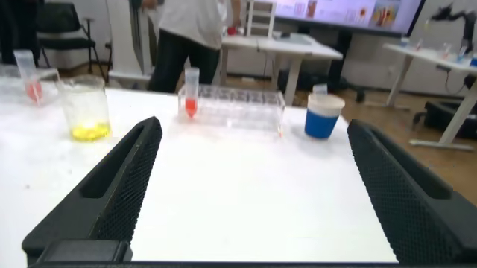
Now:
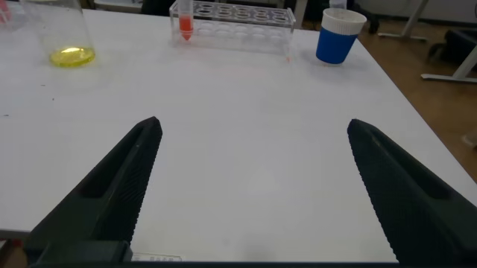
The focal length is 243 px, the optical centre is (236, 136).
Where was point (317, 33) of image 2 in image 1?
[305, 112]
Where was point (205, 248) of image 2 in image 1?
out of view
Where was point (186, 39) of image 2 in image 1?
[191, 116]
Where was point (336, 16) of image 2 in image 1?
[319, 100]
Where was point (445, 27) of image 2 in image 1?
[424, 98]
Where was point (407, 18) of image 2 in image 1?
[389, 90]
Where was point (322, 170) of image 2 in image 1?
[311, 242]
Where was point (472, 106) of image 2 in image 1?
[463, 171]
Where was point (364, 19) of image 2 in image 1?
[343, 104]
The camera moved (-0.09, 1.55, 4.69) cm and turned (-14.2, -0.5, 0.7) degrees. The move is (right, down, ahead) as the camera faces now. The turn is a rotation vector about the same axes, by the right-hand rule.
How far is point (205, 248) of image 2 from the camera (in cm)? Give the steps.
In image 1: out of view, so can't triangulate
Depth by eye ≈ 21.6 cm
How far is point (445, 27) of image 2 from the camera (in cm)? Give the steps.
In image 1: (424, 98)
Lens distortion: small
Without the rotation = (424, 98) rotated by (14.2, 0.5, -0.7) degrees = (441, 29)
Parallax in x = 441 − 445 = -4 px, too small to triangulate
Depth by eye ≈ 315.2 cm
